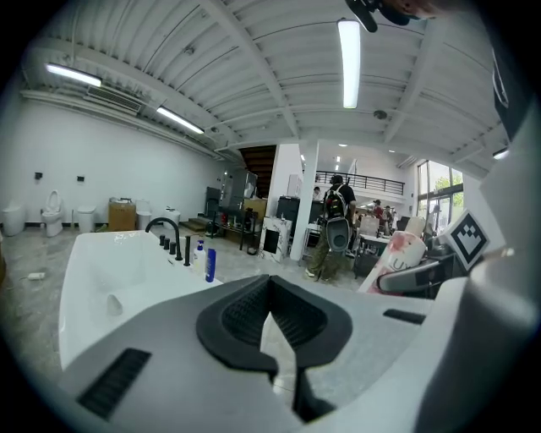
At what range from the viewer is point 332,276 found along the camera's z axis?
2.012m

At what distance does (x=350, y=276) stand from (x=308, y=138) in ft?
9.876

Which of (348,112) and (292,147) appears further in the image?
(292,147)

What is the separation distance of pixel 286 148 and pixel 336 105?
2.116 metres

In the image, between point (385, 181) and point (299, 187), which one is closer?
point (299, 187)

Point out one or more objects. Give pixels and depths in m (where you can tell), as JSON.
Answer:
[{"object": "bathtub", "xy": [84, 280]}, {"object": "blue bottle", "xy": [210, 263], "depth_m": 0.593}]

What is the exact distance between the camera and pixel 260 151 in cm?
366.2

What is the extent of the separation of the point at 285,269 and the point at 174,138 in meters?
4.205

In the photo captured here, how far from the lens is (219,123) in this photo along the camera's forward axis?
7.608ft

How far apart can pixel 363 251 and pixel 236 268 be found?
227.4 centimetres

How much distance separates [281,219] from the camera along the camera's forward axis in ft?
7.750

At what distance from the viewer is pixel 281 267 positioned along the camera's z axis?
216.0 cm

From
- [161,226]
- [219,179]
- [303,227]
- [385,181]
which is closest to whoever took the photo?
[303,227]

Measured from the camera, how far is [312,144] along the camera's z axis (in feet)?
8.175

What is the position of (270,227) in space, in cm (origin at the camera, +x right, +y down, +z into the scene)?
(1.9, 26.4, 238.5)

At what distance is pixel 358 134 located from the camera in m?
2.088

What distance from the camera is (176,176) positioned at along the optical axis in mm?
3310

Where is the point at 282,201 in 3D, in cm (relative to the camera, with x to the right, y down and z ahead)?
(31.8, -30.6, 312.3)
